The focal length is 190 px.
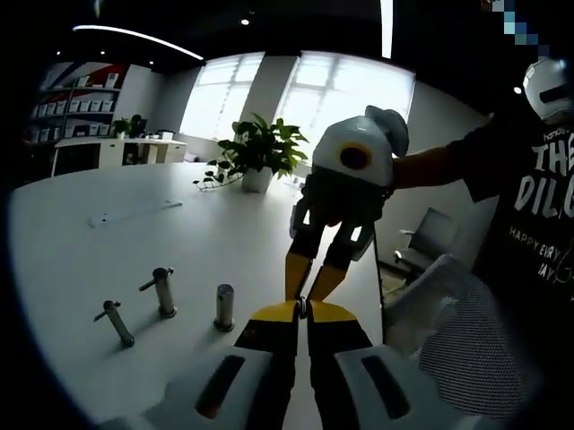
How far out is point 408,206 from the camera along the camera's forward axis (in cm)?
210.4

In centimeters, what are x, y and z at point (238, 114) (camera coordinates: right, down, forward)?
(-103.5, -175.8, 276.5)

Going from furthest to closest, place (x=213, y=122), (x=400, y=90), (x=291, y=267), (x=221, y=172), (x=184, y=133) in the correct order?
(x=184, y=133) > (x=213, y=122) > (x=400, y=90) > (x=221, y=172) > (x=291, y=267)

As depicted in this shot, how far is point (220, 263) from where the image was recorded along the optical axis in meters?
0.308

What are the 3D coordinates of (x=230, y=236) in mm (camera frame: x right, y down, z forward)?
(-156, 44, 407)

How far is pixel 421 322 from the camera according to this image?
220 millimetres

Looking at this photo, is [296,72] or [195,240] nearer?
[195,240]

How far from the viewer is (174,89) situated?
3.211 m

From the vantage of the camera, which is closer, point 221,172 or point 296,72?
point 221,172

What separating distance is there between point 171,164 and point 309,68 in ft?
8.176

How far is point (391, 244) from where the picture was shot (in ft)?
7.392

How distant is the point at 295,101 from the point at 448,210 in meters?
2.602

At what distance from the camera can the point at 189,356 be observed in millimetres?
134

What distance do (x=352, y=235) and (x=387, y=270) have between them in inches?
95.40

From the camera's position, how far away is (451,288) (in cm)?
21.9

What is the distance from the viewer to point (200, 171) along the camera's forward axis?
0.929 meters

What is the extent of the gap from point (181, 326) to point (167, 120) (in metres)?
5.158

